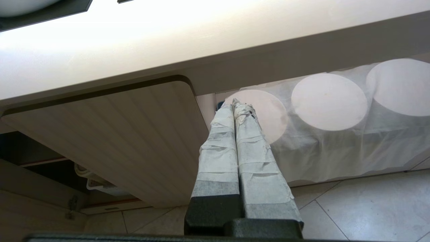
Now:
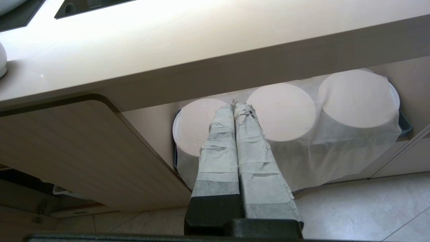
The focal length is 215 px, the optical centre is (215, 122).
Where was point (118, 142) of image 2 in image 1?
[184, 130]
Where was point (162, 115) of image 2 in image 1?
[210, 105]
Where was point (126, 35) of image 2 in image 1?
[207, 14]
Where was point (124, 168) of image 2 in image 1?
[177, 159]
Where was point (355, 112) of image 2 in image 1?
[408, 101]
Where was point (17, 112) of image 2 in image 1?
[95, 95]
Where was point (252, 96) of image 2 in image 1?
[297, 87]
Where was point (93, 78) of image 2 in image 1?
[187, 56]
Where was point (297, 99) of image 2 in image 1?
[345, 89]
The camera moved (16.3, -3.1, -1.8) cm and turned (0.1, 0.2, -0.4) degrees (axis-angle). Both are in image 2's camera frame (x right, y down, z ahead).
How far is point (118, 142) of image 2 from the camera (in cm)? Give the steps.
Same point in image 1: (184, 130)
Lens distortion: small
Corrected for the turn = (184, 130) rotated by (-0.1, -0.2, 0.4) degrees = (183, 130)
Disparity in x = 183 - 118 = 65 px
Pixels from centre = 183 - 215 = -32 px
Depth = (focal length * move right - pixels from centre * move ahead) / disparity = (215 * 16.3 - (-32) * (-1.8)) / 65 = (3504.5 - 57.6) / 65 = 3446.9 / 65 = 53.0 cm
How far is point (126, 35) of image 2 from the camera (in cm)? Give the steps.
Same point in image 1: (207, 14)
Lens distortion: small
Corrected for the turn = (207, 14) rotated by (-0.1, -0.2, 0.4) degrees = (207, 14)
Disparity in x = 207 - 126 = 81 px
Pixels from centre = 207 - 215 = -8 px
Depth = (focal length * move right - pixels from centre * move ahead) / disparity = (215 * 16.3 - (-8) * (-1.8)) / 81 = (3504.5 - 14.4) / 81 = 3490.1 / 81 = 43.1 cm
